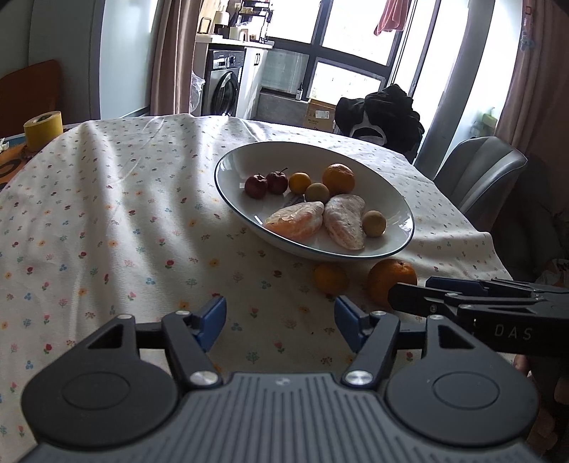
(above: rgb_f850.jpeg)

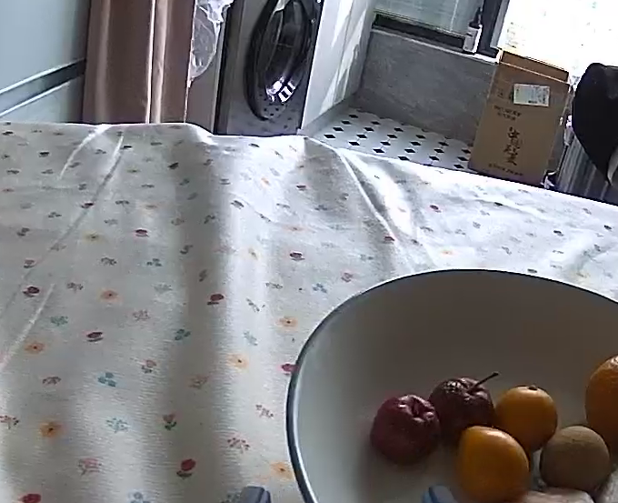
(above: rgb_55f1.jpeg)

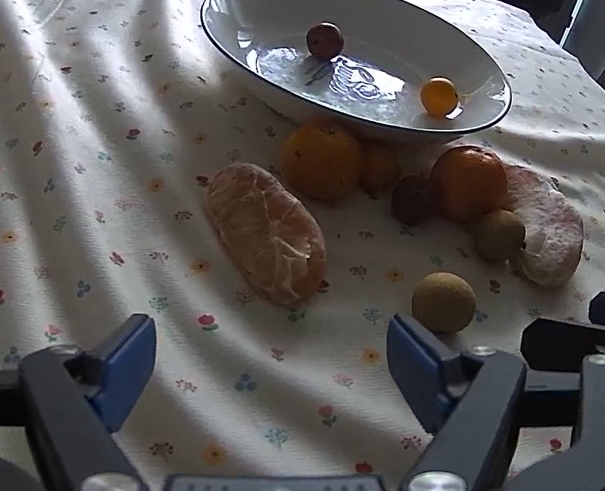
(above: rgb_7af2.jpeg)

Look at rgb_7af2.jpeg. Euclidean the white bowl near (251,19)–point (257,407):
0.9ft.
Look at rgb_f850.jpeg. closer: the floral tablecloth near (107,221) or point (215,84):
The floral tablecloth near (107,221).
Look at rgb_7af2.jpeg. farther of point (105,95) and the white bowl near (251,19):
The white bowl near (251,19).
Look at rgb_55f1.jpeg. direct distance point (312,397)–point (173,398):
0.2ft.
